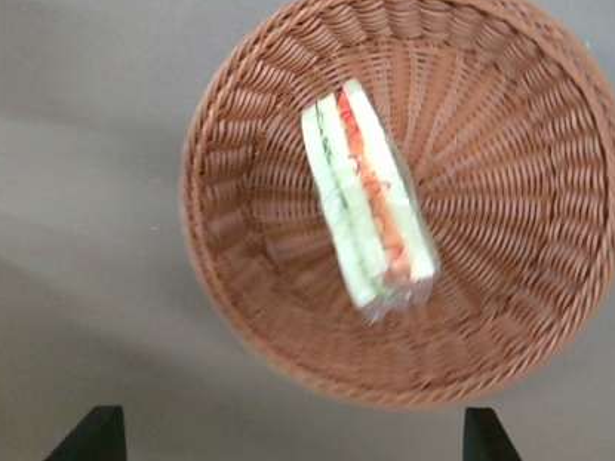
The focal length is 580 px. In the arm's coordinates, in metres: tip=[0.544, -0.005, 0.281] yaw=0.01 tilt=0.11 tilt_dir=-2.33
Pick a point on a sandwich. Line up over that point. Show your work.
Sandwich: at (368, 217)
Spot straight below the gripper: (341, 252)
Offset right in the image ~ 0.015 m
Offset up in the image ~ 0.018 m
Image right, in the arm's axes = (cos(yaw), sin(yaw)) = (cos(0.01), sin(0.01)) = (1.000, 0.010)
Image up, in the arm's axes = (-sin(yaw), cos(yaw)) = (-0.010, 1.000)
Move = offset right * image right + offset up * image up = 0.015 * (1.000, 0.010) + 0.018 * (-0.010, 1.000) = (0.015, 0.018) m
Goal = tip + move = (0.544, -0.005) + (0.015, 0.018) = (0.559, 0.013) m
Length of the move = sqrt(0.015**2 + 0.018**2) = 0.023 m
Lined up already (within 0.02 m)? 0.023 >= 0.02, so no
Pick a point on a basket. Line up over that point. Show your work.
Basket: at (546, 91)
Spot straight below the gripper: (341, 252)
Offset right in the image ~ 0.128 m
Offset up in the image ~ 0.087 m
Image right, in the arm's axes = (cos(yaw), sin(yaw)) = (cos(0.01), sin(0.01)) = (1.000, 0.010)
Image up, in the arm's axes = (-sin(yaw), cos(yaw)) = (-0.010, 1.000)
Move = offset right * image right + offset up * image up = 0.128 * (1.000, 0.010) + 0.087 * (-0.010, 1.000) = (0.127, 0.088) m
Goal = tip + move = (0.544, -0.005) + (0.127, 0.088) = (0.671, 0.083) m
Length of the move = sqrt(0.127**2 + 0.088**2) = 0.155 m
Lined up already (within 0.02 m)? 0.155 >= 0.02, so no
